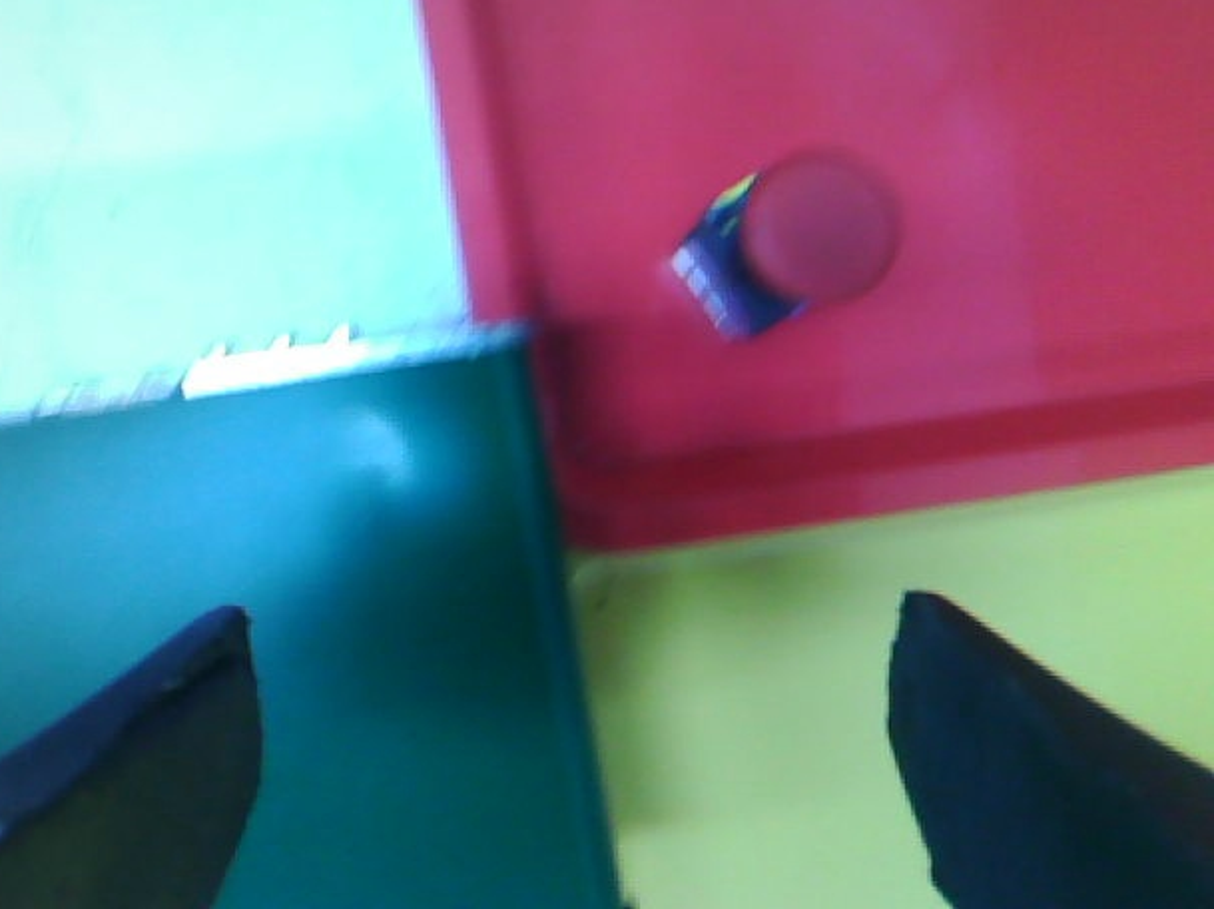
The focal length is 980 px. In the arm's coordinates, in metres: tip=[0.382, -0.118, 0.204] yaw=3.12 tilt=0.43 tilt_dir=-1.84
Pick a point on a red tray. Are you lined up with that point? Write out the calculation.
Red tray: pixel (1055, 254)
Spot straight below the gripper: (536, 570)
Gap right in the image ≈ 0.176 m
Gap up in the image ≈ 0.092 m
Image right, in the arm's axes = (cos(yaw), sin(yaw)) = (cos(3.12), sin(3.12)) = (-1.000, 0.022)
Image up, in the arm's axes = (-sin(yaw), cos(yaw)) = (-0.022, -1.000)
Move = gap right × image right + gap up × image up = 0.176 × (-1.000, 0.022) + 0.092 × (-0.022, -1.000) = (-0.178, -0.088) m
New position = tip + move = (0.382, -0.118) + (-0.178, -0.088) = (0.204, -0.206) m
Length of the move = √((-0.178)² + (-0.088)²) = 0.199 m
Lined up (within 0.02 m)? 0.199 ≥ 0.02, so no
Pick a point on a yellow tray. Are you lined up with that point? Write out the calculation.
Yellow tray: pixel (836, 708)
Spot straight below the gripper: (536, 570)
Gap right in the image ≈ 0.099 m
Gap up in the image ≈ -0.054 m
Image right, in the arm's axes = (cos(yaw), sin(yaw)) = (cos(3.12), sin(3.12)) = (-1.000, 0.022)
Image up, in the arm's axes = (-sin(yaw), cos(yaw)) = (-0.022, -1.000)
Move = gap right × image right + gap up × image up = 0.099 × (-1.000, 0.022) + (-0.054) × (-0.022, -1.000) = (-0.098, 0.056) m
New position = tip + move = (0.382, -0.118) + (-0.098, 0.056) = (0.284, -0.062) m
Length of the move = √((-0.098)² + 0.056²) = 0.113 m
Lined up (within 0.02 m)? 0.113 ≥ 0.02, so no
